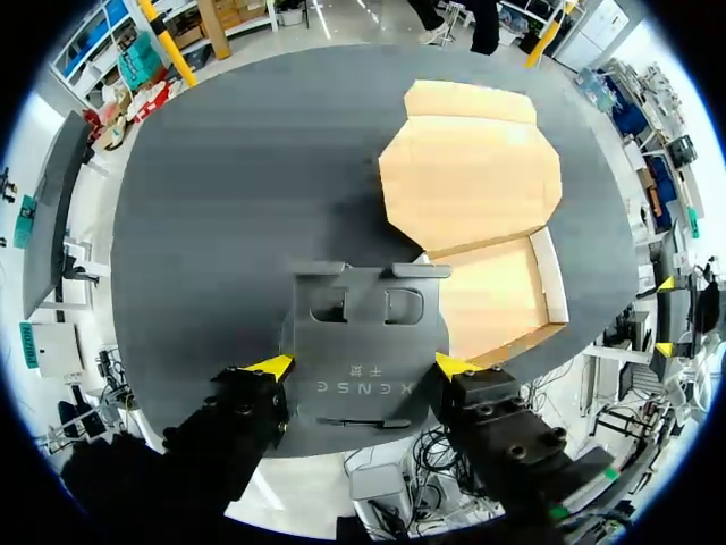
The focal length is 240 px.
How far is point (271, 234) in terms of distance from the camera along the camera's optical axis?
273 millimetres

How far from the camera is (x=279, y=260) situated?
0.270m

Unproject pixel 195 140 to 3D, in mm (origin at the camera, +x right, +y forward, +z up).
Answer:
(-286, 288, 214)

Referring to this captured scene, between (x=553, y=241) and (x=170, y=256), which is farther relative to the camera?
(x=553, y=241)

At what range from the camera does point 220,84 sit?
0.308 m

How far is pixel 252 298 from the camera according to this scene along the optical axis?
0.859 feet

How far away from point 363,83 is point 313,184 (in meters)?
0.215

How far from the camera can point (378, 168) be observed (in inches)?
11.51

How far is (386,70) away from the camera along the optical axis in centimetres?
32.4

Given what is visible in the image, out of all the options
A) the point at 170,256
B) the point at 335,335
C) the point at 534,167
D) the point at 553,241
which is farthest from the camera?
the point at 553,241

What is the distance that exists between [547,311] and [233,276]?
0.435 meters

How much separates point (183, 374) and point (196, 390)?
0.030 m

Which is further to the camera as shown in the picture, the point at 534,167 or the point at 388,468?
the point at 388,468

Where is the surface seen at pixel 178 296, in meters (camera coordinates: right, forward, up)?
(-0.256, 0.254, -0.042)

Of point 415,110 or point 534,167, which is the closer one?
point 415,110

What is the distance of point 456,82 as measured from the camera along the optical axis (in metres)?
0.332

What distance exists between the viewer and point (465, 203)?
22.8 cm

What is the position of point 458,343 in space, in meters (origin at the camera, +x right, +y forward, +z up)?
(0.114, 0.265, -0.093)

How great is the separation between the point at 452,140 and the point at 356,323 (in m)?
0.206

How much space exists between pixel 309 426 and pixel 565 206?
1.575 ft

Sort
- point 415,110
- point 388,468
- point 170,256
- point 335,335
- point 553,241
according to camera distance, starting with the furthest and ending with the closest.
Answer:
1. point 388,468
2. point 553,241
3. point 170,256
4. point 415,110
5. point 335,335

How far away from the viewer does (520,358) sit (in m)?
0.270

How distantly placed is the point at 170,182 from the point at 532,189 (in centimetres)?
52.6
